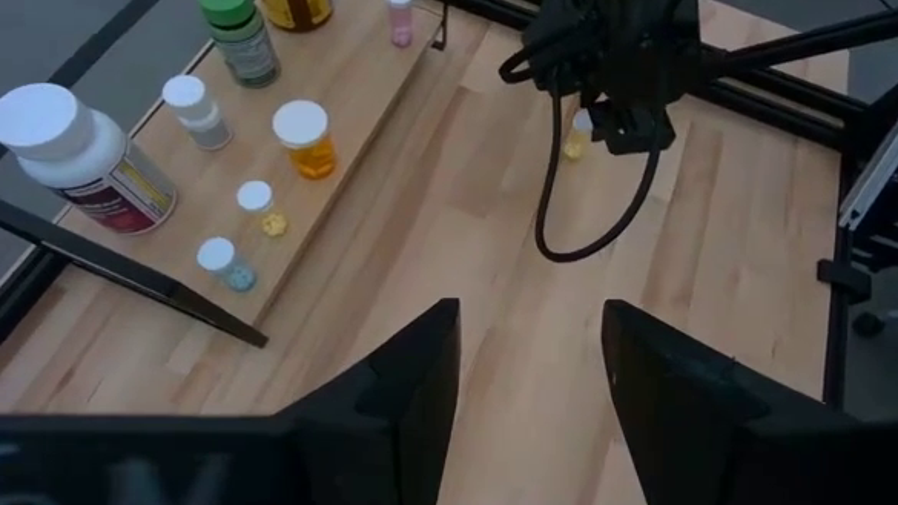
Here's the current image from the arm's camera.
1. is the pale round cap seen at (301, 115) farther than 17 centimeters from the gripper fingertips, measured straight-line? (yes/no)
yes
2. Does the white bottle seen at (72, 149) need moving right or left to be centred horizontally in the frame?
right
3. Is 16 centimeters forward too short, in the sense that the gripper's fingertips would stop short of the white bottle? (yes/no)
yes
